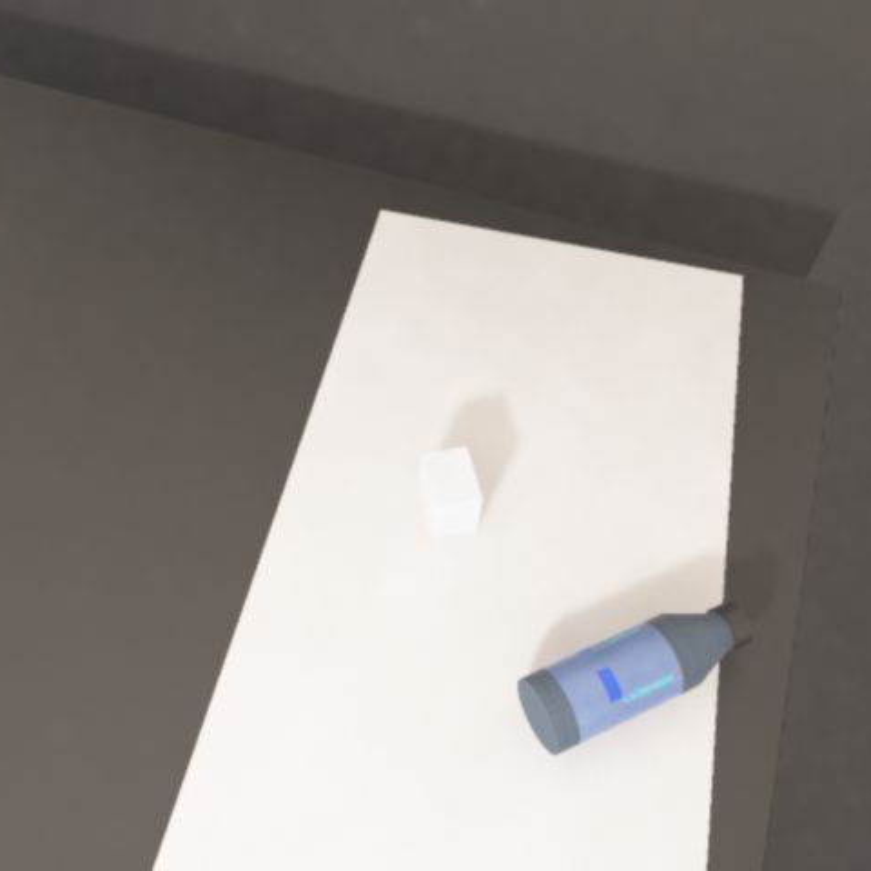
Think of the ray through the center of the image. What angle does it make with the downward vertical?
34 degrees
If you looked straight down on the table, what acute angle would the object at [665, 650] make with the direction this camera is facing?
59 degrees
